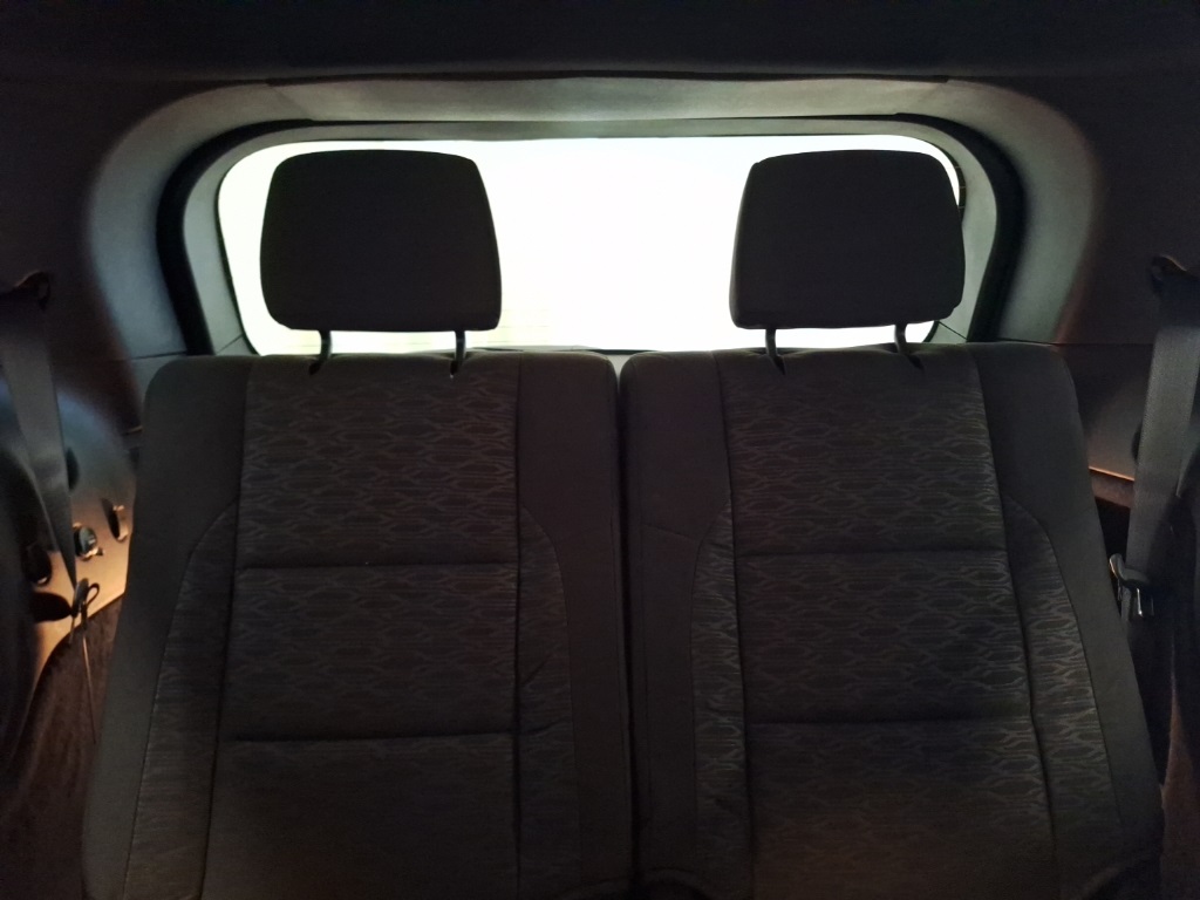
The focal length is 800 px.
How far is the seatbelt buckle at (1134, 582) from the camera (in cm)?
86.0
